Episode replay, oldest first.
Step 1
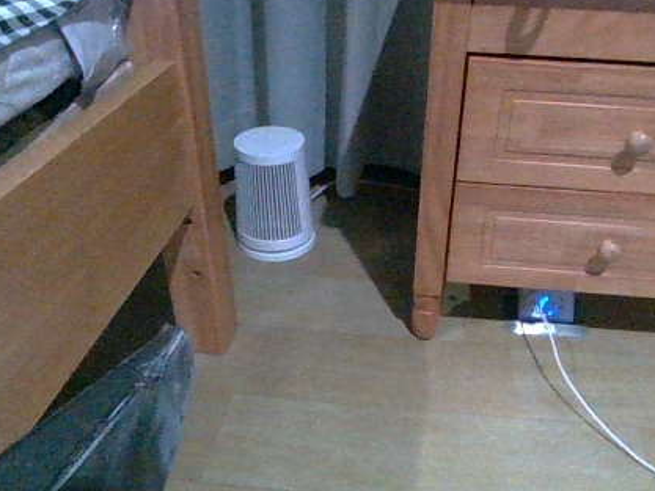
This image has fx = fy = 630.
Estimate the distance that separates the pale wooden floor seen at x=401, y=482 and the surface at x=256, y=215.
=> 45.3 centimetres
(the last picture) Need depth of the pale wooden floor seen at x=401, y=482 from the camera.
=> 69.4 centimetres
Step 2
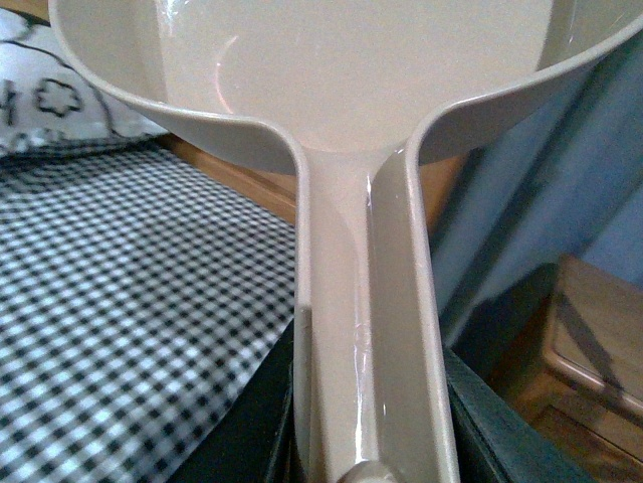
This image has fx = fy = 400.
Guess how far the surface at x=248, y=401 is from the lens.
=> 7.1 centimetres
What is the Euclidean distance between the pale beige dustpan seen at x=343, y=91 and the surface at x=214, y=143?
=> 9.0 centimetres
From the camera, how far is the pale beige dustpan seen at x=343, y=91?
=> 18.6 centimetres
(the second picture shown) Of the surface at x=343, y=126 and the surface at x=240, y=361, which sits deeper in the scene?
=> The surface at x=240, y=361
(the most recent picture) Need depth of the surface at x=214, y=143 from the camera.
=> 11.9 centimetres
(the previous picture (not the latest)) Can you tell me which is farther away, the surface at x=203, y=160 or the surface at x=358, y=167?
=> The surface at x=358, y=167
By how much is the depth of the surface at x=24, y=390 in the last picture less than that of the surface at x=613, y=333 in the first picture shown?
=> 50.7 centimetres
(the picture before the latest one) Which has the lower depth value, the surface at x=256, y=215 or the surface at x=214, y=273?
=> The surface at x=214, y=273
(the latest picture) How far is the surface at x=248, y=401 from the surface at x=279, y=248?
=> 56.1 centimetres
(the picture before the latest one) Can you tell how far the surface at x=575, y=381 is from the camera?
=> 79.5 centimetres
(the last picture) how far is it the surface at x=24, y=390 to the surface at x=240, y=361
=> 19.5 centimetres
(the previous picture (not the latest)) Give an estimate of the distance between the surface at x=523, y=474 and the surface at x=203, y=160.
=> 49.7 centimetres
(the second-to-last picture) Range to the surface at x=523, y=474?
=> 69.1 centimetres
